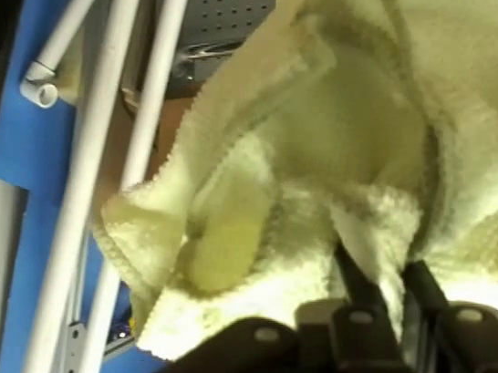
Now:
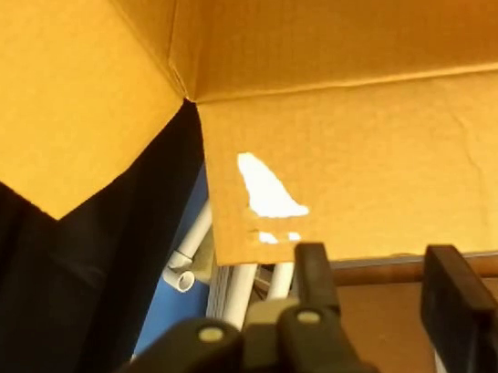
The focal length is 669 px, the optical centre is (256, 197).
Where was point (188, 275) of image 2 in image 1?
[49, 89]
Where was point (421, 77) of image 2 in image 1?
out of view
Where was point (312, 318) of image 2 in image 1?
on the gripper
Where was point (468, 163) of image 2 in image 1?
out of view
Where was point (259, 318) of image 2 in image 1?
on the gripper
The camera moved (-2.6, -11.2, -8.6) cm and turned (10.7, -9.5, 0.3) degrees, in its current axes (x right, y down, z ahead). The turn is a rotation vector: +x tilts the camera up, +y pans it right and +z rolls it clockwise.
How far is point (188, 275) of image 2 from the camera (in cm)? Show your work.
In image 1: (49, 89)
Lens distortion: small
Without the rotation = (49, 89) rotated by (-10.7, 9.5, -0.3) degrees = (167, 217)
Disparity in y = 217 - 275 = -58 px
Pixels from centre = 217 - 197 = 20 px
Depth = (focal length * move down - pixels from centre * move ahead) / disparity = (669 * (-11.2) - 20 * (-8.6)) / (-58) = (-7492.8 - (-172)) / (-58) = -7320.8 / (-58) = 126.2 cm
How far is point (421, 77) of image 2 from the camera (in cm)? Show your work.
In image 1: out of view, so can't triangulate
Depth by eye: about 38.6 cm
